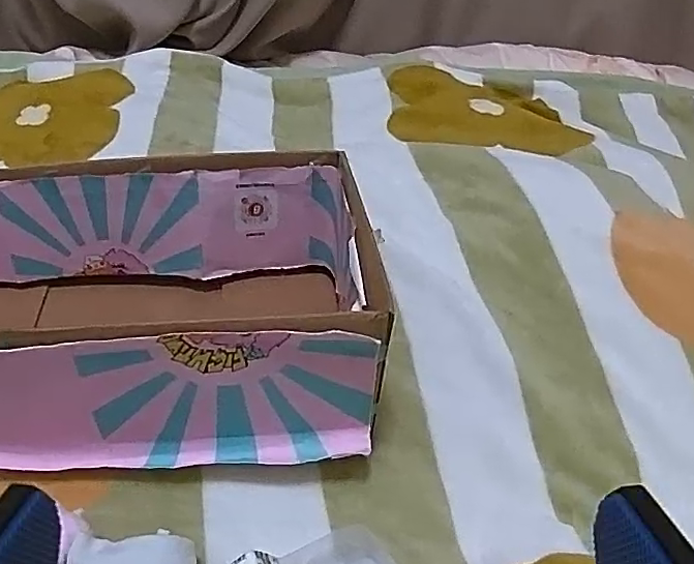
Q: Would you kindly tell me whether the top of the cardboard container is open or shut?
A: It is open.
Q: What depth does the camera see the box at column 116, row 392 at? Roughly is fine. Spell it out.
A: Thirty centimetres.
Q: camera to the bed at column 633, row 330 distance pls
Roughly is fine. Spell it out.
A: Forty-three centimetres.
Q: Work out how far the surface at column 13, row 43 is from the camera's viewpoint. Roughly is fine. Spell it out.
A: Eighty-seven centimetres.
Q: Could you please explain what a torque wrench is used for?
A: It is used to tighten a bolt or nut to a specific torque.
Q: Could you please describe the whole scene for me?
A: A pink and teal cardboard box sits on a bedspread with green and white stripes and large flowers. Brownish-grey fabric hangs behind it, and two dark gripper tips show at the lower corners. Some white and clear items lie at the bottom edge.
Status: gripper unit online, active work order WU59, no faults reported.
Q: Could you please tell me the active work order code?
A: WU59
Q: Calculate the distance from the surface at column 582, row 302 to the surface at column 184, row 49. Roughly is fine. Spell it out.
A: Seventy-one centimetres.
